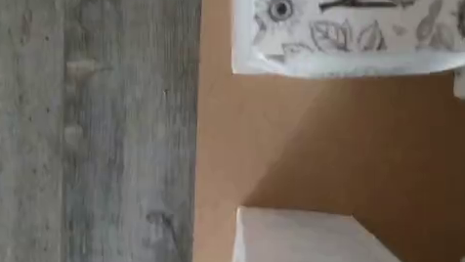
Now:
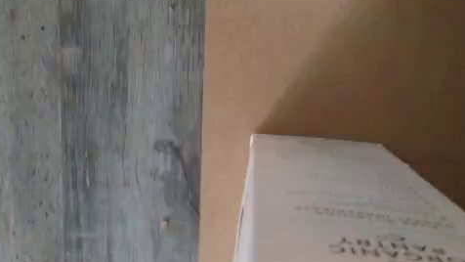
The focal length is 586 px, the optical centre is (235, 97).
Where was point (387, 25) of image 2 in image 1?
[353, 112]
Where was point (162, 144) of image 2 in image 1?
[154, 215]
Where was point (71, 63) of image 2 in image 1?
[73, 141]
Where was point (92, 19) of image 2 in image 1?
[93, 101]
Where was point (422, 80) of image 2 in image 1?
[385, 159]
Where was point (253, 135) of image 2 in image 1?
[239, 207]
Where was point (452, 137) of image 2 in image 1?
[412, 209]
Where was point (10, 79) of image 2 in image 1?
[16, 156]
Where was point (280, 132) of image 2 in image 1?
[263, 205]
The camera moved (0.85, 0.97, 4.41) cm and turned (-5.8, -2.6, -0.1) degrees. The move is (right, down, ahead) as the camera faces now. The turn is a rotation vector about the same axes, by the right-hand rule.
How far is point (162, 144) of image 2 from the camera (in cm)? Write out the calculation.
Same point in image 1: (154, 215)
Lens distortion: small
With the camera's turn undone = (154, 215) rotated by (5.8, 2.6, 0.1) degrees = (182, 154)
Shift in x = 182 - 162 = 20 px
Pixels from centre = 182 - 235 = -53 px
Depth = (focal length * move right - pixels from centre * move ahead) / shift = (586 * 0.85 - (-53) * 4.41) / 20 = (498.1 - (-233.73)) / 20 = 731.83 / 20 = 36.6 cm
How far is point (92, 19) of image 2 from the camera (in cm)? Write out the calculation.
Same point in image 1: (93, 101)
Lens distortion: small
With the camera's turn undone = (93, 101) rotated by (5.8, 2.6, 0.1) degrees = (120, 42)
Shift in x = 120 - 92 = 28 px
Pixels from centre = 120 - 235 = -115 px
Depth = (focal length * move right - pixels from centre * move ahead) / shift = (586 * 0.85 - (-115) * 4.41) / 28 = (498.1 - (-507.15)) / 28 = 1005.25 / 28 = 35.9 cm
